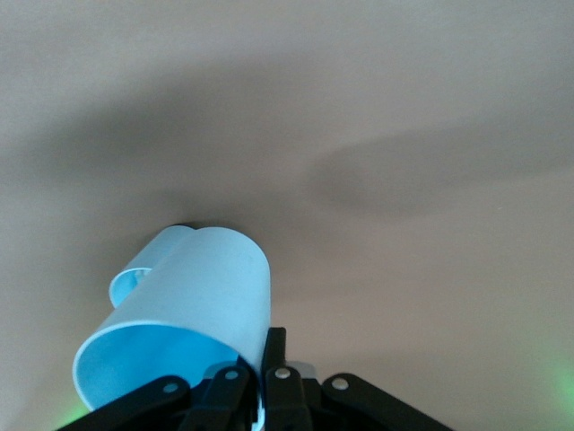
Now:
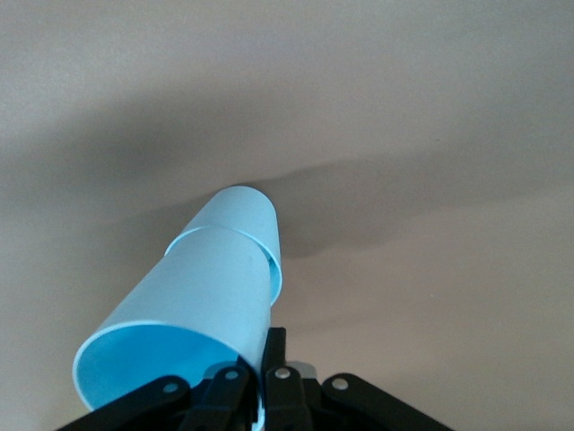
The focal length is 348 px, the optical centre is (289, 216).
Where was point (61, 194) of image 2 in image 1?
[41, 222]
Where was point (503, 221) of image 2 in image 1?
[389, 260]
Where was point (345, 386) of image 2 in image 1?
on the gripper
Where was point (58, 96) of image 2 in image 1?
[38, 153]
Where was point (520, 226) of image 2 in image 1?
[403, 265]
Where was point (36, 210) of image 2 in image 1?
[21, 233]
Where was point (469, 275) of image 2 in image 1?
[368, 299]
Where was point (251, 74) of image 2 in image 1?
[184, 145]
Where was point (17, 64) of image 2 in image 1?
[6, 129]
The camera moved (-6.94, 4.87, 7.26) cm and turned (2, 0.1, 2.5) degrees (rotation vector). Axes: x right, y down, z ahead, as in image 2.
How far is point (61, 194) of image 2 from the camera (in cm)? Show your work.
In image 1: (41, 222)
Lens distortion: small
With the camera's turn undone = (41, 222) rotated by (-2, -0.1, -2.5) degrees = (40, 245)
Shift in y = 245 - 194 = 51 px
Pixels from centre = 245 - 216 = 29 px
Depth = (focal length · move down - pixels from centre · move ahead) / shift = (348 · 4.87 - 29 · 7.26) / 51 = (1694.76 - 210.54) / 51 = 1484.22 / 51 = 29.1 cm
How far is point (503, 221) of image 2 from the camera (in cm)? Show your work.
In image 1: (389, 260)
Lens distortion: small
With the camera's turn undone = (389, 260) rotated by (-2, -0.1, -2.5) degrees = (391, 268)
Shift in x = 391 - 503 = -112 px
Pixels from centre = 391 - 289 = 102 px
Depth = (focal length · move right - pixels from centre · move ahead) / shift = (348 · (-6.94) - 102 · 7.26) / (-112) = (-2415.12 - 740.52) / (-112) = -3155.64 / (-112) = 28.2 cm
